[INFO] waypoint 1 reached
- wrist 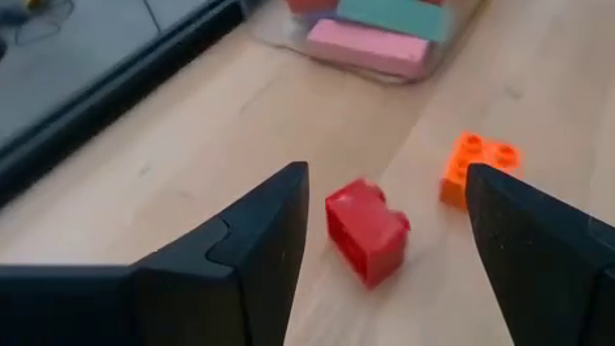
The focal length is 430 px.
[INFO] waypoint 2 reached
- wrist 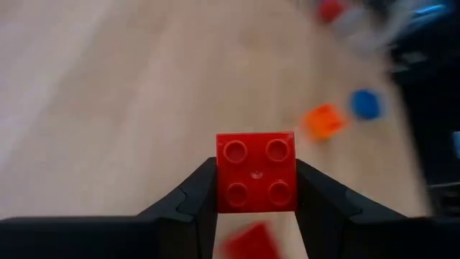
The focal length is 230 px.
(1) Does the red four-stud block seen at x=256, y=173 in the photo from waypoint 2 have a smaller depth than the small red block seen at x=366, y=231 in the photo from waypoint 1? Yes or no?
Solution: Yes.
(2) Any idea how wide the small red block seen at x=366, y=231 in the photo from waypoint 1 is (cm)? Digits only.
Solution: 4.2
